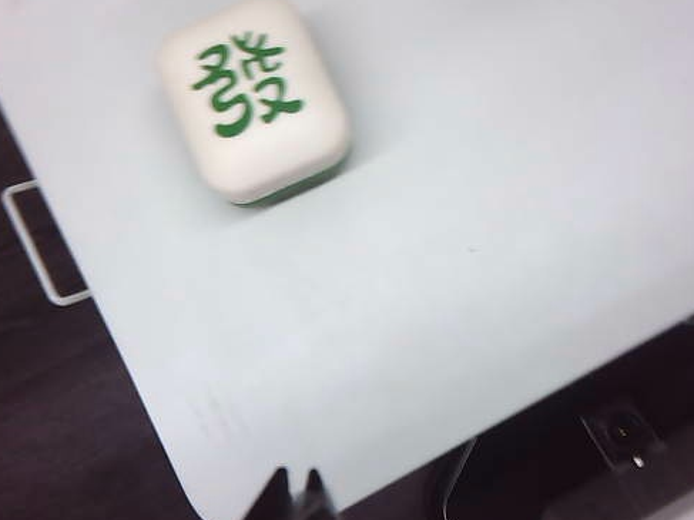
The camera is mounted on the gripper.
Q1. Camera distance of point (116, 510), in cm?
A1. 103.1 cm

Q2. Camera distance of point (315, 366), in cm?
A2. 38.2 cm

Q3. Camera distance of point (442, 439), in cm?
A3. 37.1 cm

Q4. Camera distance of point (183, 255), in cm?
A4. 39.8 cm

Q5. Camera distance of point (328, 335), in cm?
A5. 38.4 cm

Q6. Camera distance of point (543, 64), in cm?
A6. 39.8 cm

